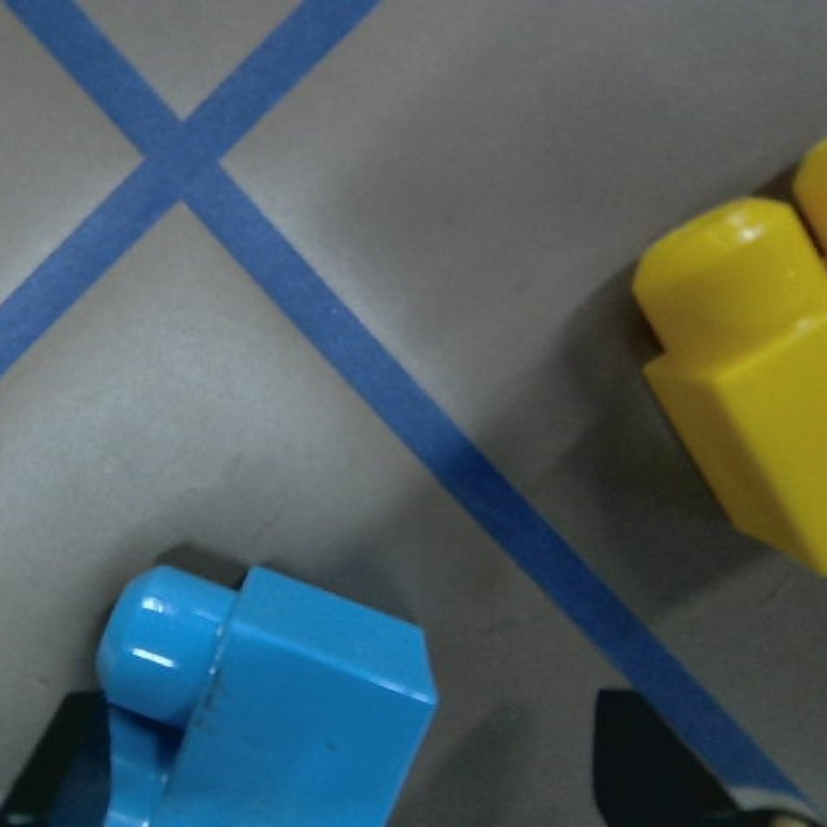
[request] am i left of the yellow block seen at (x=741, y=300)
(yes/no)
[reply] Yes.
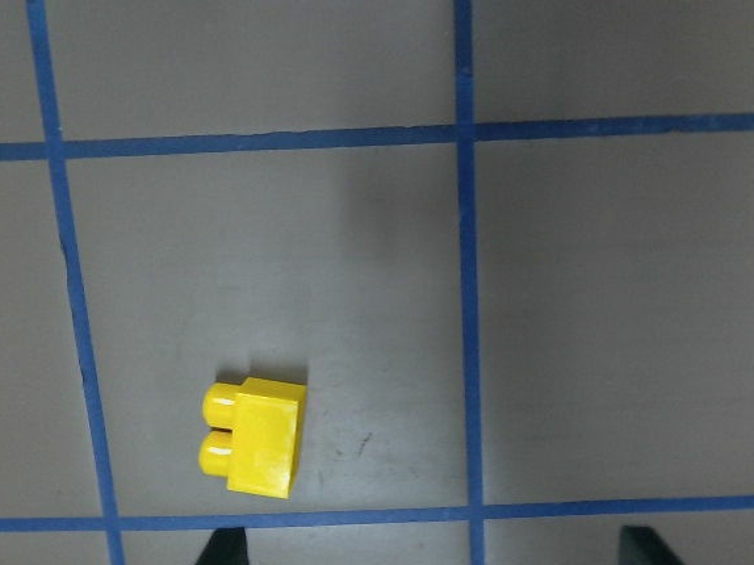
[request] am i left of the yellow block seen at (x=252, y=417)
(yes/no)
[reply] No.
